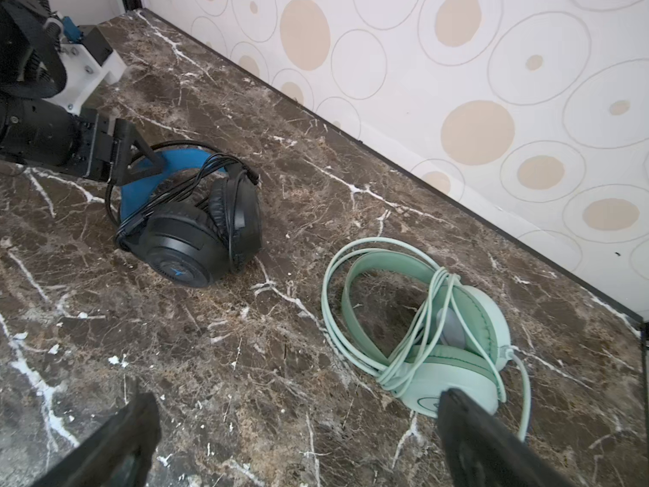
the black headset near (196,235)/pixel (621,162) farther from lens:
pixel (621,162)
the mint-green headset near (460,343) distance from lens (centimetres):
32.8
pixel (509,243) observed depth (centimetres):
52.8
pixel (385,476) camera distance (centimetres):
32.0
